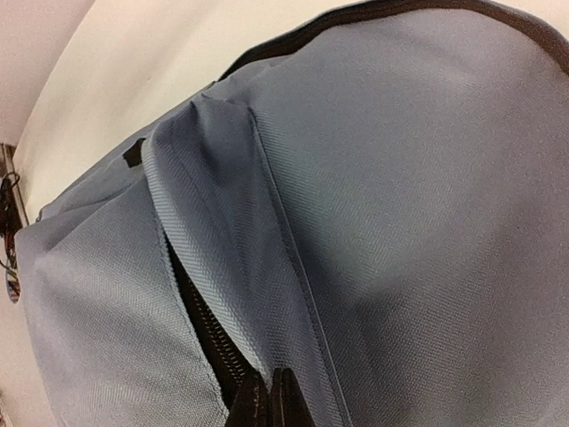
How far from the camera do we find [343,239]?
0.583ft

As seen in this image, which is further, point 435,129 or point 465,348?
point 435,129

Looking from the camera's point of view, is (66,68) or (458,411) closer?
(458,411)

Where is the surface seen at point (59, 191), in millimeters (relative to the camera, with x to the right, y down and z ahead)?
(-332, -33, 401)

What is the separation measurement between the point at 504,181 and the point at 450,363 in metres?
0.104

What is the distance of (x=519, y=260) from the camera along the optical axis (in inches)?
5.70

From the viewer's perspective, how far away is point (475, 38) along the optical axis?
0.555ft

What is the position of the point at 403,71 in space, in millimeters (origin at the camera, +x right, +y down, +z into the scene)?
(75, -89, 182)

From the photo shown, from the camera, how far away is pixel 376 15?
19.9 centimetres

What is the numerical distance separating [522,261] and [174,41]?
1.276ft

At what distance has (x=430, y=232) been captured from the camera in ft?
0.534

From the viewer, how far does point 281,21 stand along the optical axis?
26.8cm

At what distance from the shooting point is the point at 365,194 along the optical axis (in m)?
0.178

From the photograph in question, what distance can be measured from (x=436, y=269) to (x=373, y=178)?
61 millimetres

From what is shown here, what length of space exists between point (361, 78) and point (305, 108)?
0.134ft

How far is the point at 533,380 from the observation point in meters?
0.126

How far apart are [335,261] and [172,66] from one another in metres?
0.283

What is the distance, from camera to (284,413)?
0.066 metres

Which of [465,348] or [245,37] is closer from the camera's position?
[465,348]

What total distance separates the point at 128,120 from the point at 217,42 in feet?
0.458

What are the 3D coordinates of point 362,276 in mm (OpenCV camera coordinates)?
(42, 34, 171)

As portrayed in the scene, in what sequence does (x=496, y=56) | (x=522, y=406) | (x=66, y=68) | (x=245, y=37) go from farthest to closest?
(x=66, y=68)
(x=245, y=37)
(x=496, y=56)
(x=522, y=406)

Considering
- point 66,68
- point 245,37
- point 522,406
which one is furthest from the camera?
point 66,68
